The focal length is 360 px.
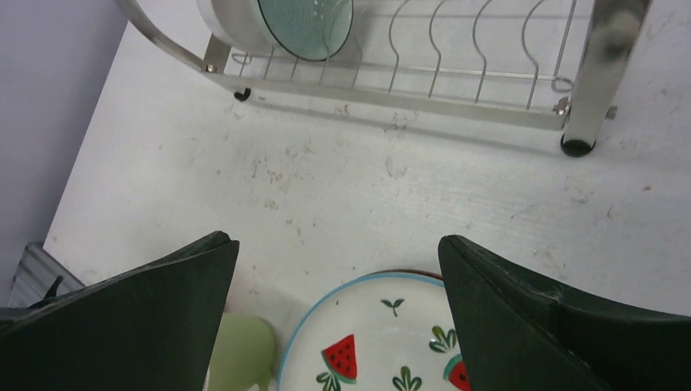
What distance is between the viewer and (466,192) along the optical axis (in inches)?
12.23

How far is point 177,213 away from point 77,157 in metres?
0.315

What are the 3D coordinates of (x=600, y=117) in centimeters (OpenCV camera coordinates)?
(16.1, -4.8, 21.7)

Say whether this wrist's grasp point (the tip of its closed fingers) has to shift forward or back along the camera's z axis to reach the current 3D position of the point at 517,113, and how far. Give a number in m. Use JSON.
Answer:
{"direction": "forward", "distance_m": 0.092}

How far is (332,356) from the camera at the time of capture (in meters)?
0.278

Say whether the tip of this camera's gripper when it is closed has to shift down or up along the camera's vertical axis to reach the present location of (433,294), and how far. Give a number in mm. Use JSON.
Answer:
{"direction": "down", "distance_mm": 51}

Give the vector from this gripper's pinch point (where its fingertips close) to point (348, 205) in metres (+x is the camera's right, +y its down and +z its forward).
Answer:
(0.009, -0.007, 0.212)

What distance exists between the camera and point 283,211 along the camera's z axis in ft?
1.306

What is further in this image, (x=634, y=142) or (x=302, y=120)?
(x=302, y=120)

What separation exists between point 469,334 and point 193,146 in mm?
465

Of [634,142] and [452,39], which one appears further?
[452,39]

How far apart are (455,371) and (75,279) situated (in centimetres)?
59.6

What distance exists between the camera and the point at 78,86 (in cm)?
64.3

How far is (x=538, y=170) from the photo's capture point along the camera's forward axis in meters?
0.288

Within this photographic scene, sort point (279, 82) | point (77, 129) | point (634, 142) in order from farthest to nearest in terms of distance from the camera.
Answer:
point (77, 129) → point (279, 82) → point (634, 142)

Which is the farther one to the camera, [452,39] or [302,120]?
[302,120]

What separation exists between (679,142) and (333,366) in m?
0.303

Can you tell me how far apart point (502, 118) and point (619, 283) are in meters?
0.145

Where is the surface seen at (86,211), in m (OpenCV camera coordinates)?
(-0.428, 0.027, 0.584)

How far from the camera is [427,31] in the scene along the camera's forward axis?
36.0cm

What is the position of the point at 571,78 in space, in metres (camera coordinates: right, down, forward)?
(0.189, -0.096, 0.289)

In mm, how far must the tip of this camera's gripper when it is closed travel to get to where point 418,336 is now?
141

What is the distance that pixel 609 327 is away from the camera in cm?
5.6

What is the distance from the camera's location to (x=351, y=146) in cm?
37.4

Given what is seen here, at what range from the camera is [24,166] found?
610 mm

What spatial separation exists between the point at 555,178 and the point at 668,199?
7.1 centimetres

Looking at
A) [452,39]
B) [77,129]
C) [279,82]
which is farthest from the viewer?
[77,129]
